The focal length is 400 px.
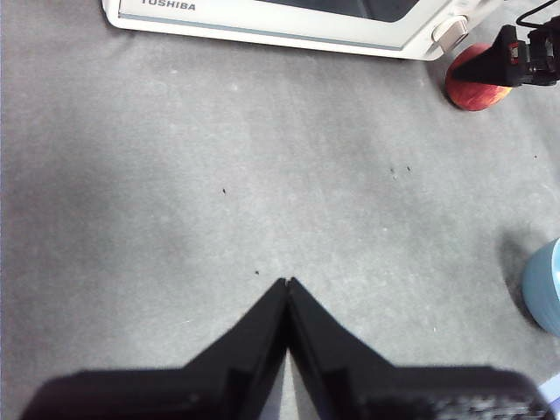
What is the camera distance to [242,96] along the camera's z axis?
367 mm

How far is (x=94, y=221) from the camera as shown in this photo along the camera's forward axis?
0.905ft

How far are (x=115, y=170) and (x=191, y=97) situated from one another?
0.094 metres

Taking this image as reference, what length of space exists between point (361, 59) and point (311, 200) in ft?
0.662

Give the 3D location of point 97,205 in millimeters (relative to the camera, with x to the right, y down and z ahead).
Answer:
(-133, -4, 281)

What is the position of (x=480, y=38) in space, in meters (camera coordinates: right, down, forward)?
(0.288, -0.255, 0.592)

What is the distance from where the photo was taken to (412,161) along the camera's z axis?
0.438 metres

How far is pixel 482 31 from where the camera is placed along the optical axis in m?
0.600

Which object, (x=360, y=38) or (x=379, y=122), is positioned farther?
(x=379, y=122)

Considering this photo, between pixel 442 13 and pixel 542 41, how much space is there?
0.109 metres

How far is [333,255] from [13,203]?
242 millimetres

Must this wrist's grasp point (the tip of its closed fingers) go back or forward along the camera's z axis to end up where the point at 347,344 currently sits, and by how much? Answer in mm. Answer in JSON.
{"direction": "back", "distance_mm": 46}

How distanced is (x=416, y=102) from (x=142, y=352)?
39.7 centimetres

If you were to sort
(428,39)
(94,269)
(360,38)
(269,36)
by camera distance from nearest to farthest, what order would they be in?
1. (94,269)
2. (269,36)
3. (360,38)
4. (428,39)

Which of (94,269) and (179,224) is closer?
(94,269)

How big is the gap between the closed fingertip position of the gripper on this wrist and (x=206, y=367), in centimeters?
5.7

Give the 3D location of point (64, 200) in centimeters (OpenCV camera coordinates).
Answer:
(-15.1, -0.7, 27.2)

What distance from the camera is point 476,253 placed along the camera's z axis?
0.434m

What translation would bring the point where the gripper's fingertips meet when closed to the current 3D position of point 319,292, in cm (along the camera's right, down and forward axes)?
(2.8, 4.2, 20.1)

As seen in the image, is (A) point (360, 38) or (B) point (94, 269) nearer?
(B) point (94, 269)

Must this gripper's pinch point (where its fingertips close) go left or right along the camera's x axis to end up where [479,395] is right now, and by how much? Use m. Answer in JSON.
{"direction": "right", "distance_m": 0.025}

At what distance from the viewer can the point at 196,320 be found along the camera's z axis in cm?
28.3

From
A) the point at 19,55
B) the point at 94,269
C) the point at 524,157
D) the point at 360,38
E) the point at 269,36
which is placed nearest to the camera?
the point at 94,269

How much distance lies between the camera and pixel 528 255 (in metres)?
0.471

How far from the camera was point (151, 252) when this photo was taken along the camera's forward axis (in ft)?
0.938

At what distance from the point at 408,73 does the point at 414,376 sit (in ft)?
1.604

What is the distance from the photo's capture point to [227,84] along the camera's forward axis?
1.194 feet
